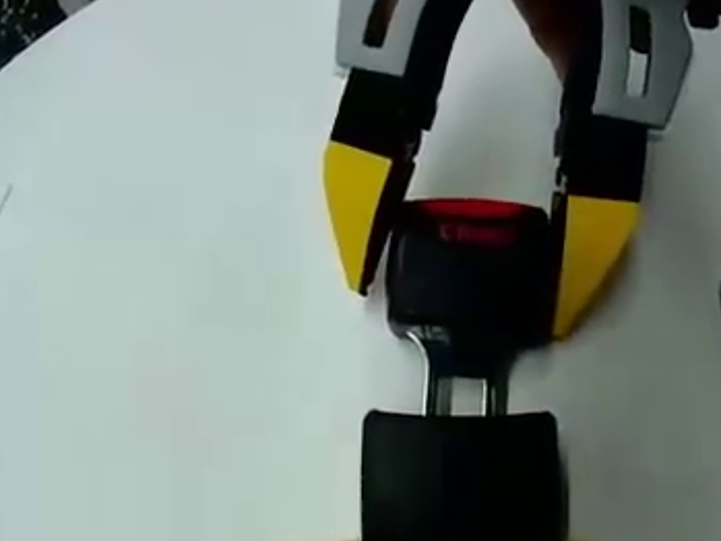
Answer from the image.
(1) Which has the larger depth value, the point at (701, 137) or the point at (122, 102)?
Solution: The point at (122, 102).
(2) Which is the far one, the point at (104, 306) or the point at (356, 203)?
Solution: The point at (104, 306).
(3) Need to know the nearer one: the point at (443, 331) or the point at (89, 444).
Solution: The point at (443, 331).
